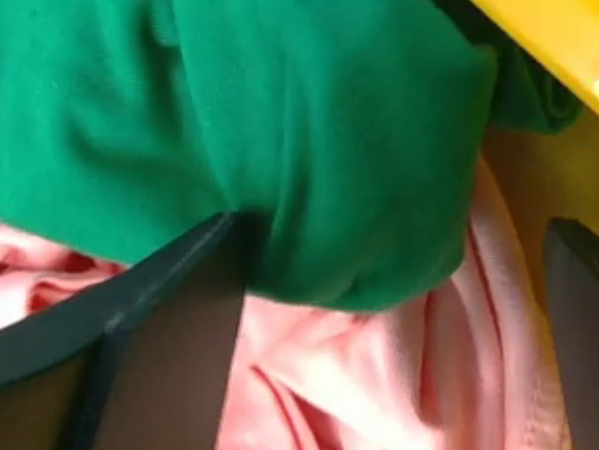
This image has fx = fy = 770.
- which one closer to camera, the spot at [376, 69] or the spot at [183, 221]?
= spot at [376, 69]
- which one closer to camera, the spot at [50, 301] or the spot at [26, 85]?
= spot at [26, 85]
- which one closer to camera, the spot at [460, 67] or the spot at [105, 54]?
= spot at [460, 67]
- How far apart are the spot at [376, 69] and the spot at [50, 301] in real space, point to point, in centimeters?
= 11.7
